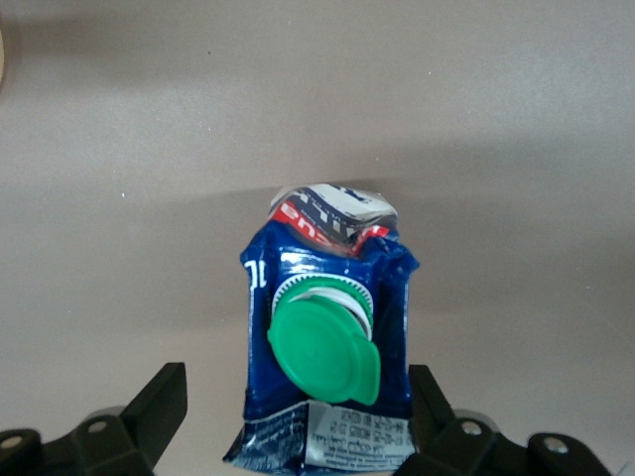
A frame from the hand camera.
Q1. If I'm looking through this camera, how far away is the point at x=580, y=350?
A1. 334 millimetres

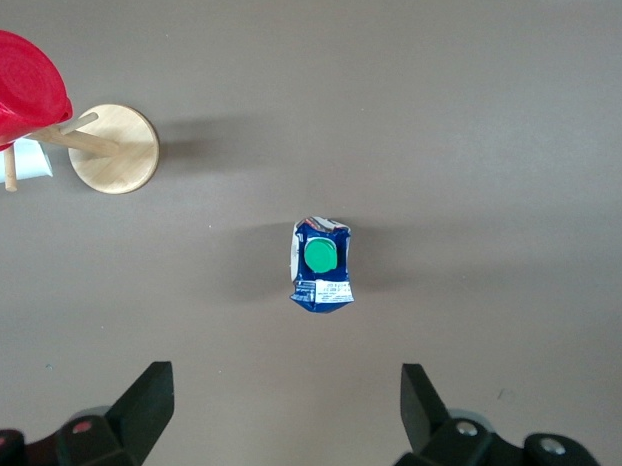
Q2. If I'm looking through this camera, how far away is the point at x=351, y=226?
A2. 571 millimetres

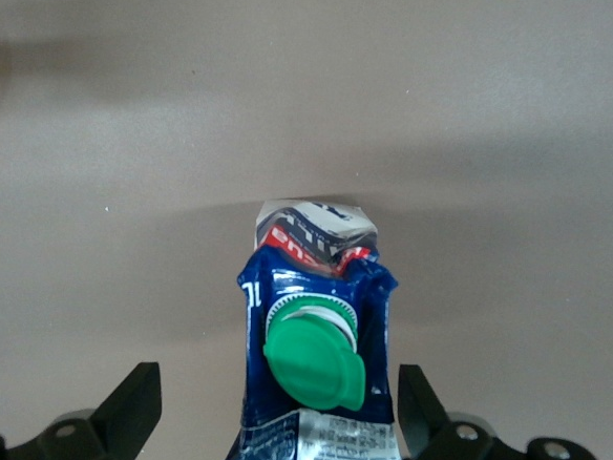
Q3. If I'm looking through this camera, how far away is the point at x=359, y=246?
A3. 166 millimetres

